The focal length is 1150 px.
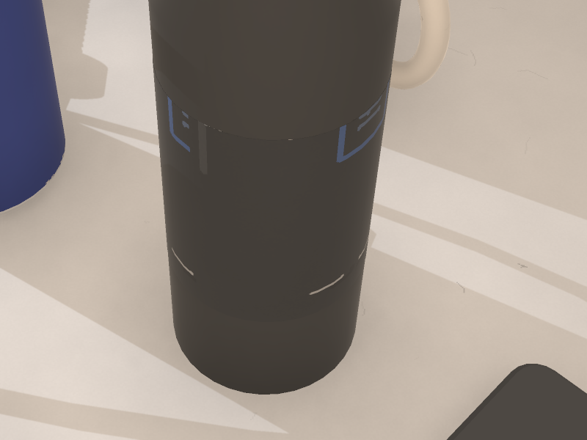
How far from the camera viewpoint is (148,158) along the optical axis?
41.9cm

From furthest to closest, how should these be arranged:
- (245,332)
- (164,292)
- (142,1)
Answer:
(142,1)
(164,292)
(245,332)

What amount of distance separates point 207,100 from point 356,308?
11.3 cm

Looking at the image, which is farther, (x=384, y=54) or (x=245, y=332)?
(x=245, y=332)

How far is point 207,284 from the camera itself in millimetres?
322

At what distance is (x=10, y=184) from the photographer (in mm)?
387

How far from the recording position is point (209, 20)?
25.0cm

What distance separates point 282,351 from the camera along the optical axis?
340 mm

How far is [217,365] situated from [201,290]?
0.118 ft

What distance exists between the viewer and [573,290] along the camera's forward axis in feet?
1.273

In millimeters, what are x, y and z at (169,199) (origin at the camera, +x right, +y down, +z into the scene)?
(-34, -5, 311)

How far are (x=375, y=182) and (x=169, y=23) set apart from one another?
0.083 m

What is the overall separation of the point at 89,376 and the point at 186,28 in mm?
145

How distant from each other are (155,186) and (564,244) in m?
0.146

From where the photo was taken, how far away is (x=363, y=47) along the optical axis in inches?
10.12

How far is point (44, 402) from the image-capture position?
353 mm

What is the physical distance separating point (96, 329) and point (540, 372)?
0.463 feet

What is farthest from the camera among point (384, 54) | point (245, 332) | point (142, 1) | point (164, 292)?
point (142, 1)

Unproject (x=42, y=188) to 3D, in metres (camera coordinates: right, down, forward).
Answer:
(-0.088, -0.011, 0.402)

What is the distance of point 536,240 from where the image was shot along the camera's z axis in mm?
401

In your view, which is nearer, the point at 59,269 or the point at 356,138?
the point at 356,138

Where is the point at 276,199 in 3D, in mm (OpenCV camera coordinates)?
(-4, -5, 286)

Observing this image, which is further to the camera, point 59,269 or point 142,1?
point 142,1
